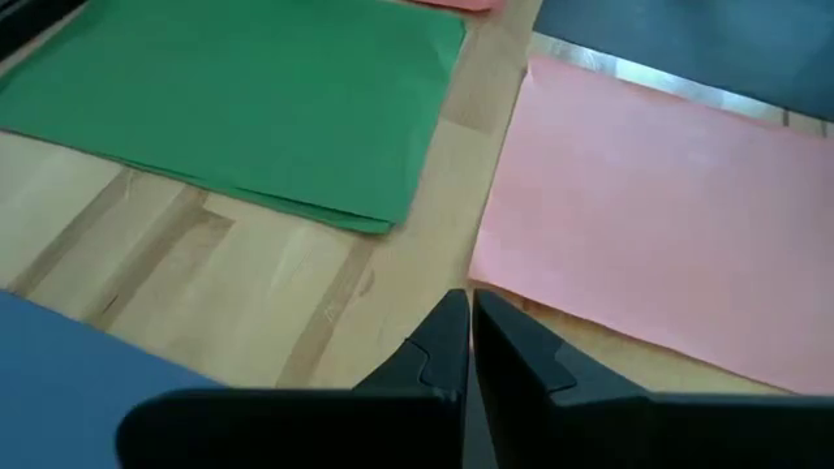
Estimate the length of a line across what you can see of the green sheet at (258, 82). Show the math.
Actual size: about 30.0 cm
Opposite edges: (63, 30), (433, 130)
Size in the image = sqrt((433 - 63)^2 + (130 - 30)^2) = 383 px
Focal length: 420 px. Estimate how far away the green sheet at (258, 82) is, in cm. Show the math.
Depth = focal length * actual size / size in the image = 420 * 30.0 / 383 = 32.9 cm
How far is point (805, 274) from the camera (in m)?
0.277
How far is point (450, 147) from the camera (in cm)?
30.4
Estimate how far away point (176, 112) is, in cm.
29.7
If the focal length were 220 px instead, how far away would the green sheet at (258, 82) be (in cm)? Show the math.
Depth = focal length * actual size / size in the image = 220 * 30.0 / 383 = 17.2 cm
